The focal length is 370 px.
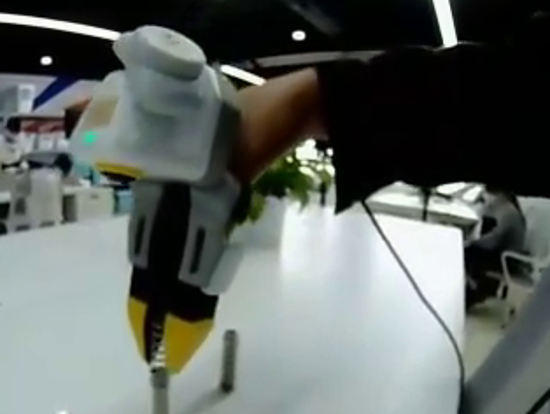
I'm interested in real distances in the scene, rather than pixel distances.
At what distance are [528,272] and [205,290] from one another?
3.62 m

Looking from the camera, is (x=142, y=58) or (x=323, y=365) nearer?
(x=142, y=58)

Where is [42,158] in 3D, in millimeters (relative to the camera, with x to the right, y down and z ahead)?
(-2733, -705, 3820)

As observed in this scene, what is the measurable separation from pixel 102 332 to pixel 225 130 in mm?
334

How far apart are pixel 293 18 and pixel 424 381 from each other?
4.55 m

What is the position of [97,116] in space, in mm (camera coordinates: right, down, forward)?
(-83, -47, 162)

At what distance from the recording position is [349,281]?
0.70 meters

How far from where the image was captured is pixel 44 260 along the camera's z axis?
2.267 feet

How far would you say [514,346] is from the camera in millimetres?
298

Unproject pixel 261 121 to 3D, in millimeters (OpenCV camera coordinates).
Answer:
(-7, -53, 224)

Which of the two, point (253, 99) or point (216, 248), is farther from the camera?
point (253, 99)

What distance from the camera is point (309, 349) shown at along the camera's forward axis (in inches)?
15.95

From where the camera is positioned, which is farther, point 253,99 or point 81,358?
point 81,358

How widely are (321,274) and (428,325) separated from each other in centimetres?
27.3

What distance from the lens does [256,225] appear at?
0.94 m

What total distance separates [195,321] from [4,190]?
123.54 inches

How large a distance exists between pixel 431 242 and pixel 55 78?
520.7 cm

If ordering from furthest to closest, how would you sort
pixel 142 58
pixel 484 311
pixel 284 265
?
pixel 484 311
pixel 284 265
pixel 142 58

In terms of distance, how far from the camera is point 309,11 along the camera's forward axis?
12.945ft

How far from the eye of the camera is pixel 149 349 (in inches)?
8.94

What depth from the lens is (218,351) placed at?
0.38m

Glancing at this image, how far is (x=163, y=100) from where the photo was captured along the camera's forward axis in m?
0.15

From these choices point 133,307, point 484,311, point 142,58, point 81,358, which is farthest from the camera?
point 484,311
